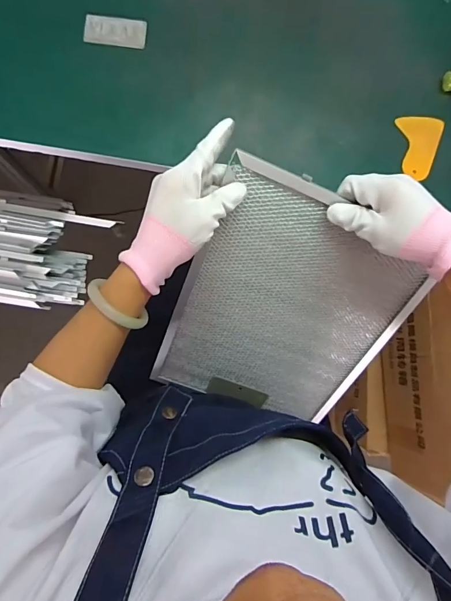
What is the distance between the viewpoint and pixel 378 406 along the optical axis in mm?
839

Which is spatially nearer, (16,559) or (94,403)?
(16,559)

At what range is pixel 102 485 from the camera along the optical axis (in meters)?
0.284

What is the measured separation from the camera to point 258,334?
1.605 feet

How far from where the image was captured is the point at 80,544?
23.3 centimetres

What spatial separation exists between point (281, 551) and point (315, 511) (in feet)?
0.136

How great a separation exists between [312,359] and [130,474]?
0.295 metres

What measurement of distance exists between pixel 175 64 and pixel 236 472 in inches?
19.75

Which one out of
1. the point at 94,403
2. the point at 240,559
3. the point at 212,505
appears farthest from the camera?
the point at 94,403

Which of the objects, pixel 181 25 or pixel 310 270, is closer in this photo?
pixel 310 270

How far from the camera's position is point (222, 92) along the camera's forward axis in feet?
1.669

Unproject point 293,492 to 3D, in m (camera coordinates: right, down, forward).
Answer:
(0.052, 0.147, 0.294)

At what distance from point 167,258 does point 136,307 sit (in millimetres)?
56

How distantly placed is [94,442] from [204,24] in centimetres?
53.6

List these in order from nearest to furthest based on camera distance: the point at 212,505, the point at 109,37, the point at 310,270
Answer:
1. the point at 212,505
2. the point at 310,270
3. the point at 109,37

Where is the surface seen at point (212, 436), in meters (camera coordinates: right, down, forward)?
(-0.011, 0.112, 0.315)

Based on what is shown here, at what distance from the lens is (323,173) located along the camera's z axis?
511 millimetres

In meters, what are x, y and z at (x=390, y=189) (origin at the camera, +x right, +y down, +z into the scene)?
(0.146, -0.098, 0.339)

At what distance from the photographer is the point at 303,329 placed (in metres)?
0.481

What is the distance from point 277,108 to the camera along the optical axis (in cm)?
51.6

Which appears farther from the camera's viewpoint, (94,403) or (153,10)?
(153,10)

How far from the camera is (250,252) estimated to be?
41.9 cm

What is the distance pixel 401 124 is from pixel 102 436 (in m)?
0.536
